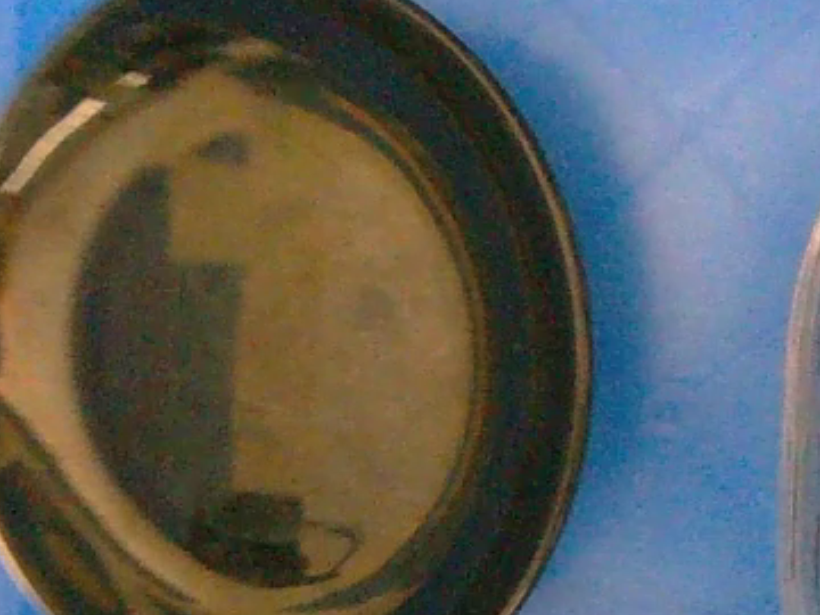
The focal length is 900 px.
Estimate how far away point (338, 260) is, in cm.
17.4
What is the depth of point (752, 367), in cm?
15.1
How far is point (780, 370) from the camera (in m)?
0.149
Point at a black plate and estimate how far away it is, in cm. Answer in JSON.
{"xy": [263, 329], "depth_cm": 18.3}
